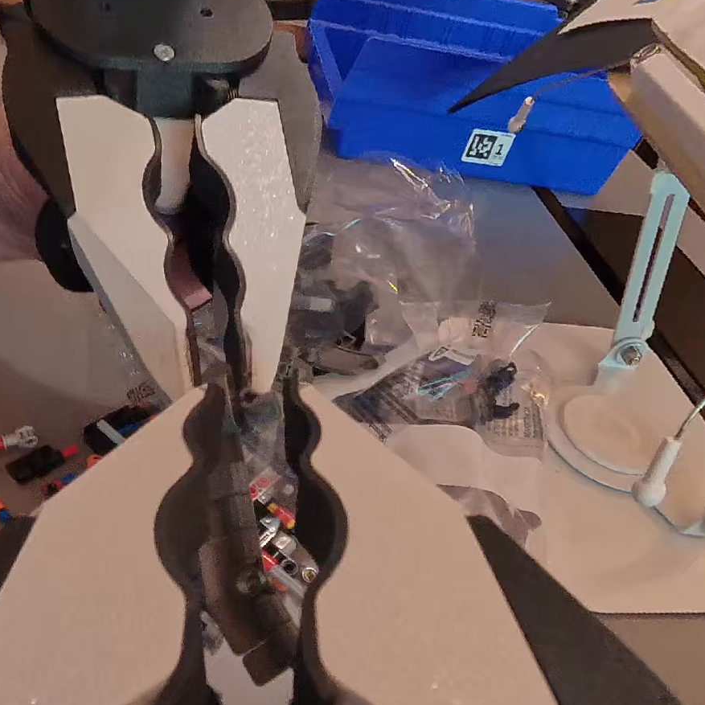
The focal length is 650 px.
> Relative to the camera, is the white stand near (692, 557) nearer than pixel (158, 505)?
No.
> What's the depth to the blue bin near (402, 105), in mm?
607 mm.
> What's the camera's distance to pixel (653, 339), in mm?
537 mm.
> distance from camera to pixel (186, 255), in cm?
23.7 cm.
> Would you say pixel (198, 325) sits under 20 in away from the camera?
Yes.
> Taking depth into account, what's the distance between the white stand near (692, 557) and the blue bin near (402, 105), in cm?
42.3 cm.
